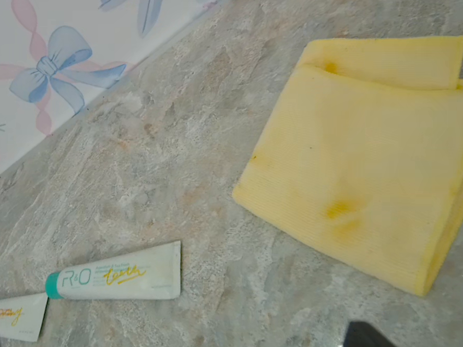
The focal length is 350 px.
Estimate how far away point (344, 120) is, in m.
0.294
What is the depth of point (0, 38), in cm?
48.0
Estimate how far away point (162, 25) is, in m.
0.518
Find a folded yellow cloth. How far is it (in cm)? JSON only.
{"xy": [375, 157], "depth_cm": 26.8}
